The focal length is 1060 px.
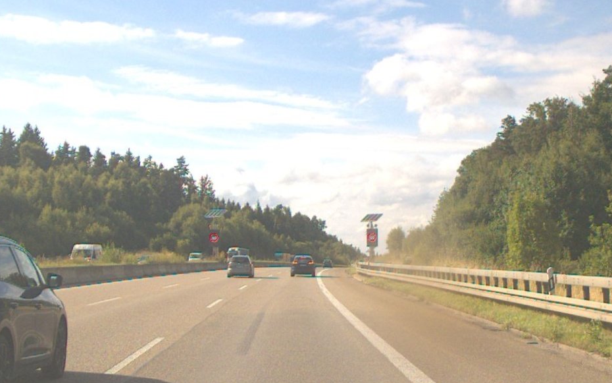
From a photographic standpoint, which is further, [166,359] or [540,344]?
[540,344]

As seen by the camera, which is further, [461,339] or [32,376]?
[461,339]

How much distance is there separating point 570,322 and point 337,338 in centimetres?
502

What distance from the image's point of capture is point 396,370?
14.6 meters

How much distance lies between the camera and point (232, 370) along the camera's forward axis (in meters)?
14.2

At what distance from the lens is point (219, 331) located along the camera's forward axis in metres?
21.4

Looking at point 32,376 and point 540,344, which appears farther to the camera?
point 540,344

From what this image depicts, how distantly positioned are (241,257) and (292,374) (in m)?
61.1

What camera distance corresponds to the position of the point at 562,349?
18.8 metres

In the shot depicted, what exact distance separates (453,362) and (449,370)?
1.09 metres

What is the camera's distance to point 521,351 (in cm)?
1765

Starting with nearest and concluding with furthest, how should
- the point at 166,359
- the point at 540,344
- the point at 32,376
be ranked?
1. the point at 32,376
2. the point at 166,359
3. the point at 540,344

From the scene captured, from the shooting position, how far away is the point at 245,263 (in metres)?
74.2

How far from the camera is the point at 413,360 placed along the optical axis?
15.8 metres

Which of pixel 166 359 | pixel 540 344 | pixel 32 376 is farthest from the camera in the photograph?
pixel 540 344

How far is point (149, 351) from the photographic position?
55.0 feet

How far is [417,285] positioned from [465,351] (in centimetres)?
2630

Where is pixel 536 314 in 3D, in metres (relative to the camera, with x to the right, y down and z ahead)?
(5.23, 2.66, 24.02)

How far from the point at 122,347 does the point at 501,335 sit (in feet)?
25.5

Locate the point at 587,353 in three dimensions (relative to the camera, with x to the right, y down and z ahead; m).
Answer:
(4.64, 2.54, 17.41)

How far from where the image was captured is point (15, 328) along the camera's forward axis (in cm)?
1048

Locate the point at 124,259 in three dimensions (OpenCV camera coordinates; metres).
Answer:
(-12.40, 4.40, 72.15)

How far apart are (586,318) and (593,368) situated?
19.2 feet
